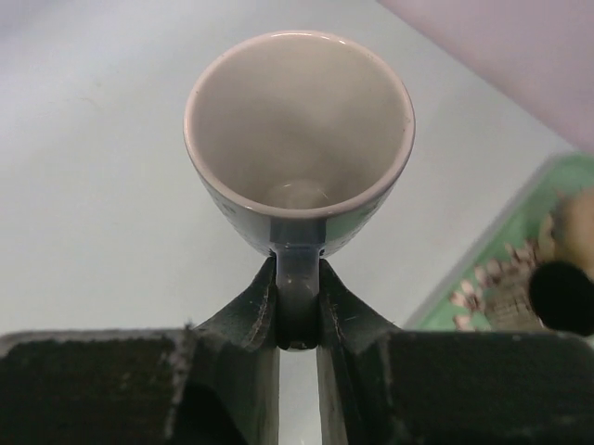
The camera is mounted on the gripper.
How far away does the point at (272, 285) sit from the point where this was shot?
Roughly 111 mm
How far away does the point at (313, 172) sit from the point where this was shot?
Roughly 165 mm
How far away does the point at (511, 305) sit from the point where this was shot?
Roughly 315 mm
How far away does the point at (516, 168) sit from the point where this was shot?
Roughly 443 mm
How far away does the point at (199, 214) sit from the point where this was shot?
Roughly 382 mm
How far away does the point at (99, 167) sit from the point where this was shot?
Roughly 388 mm
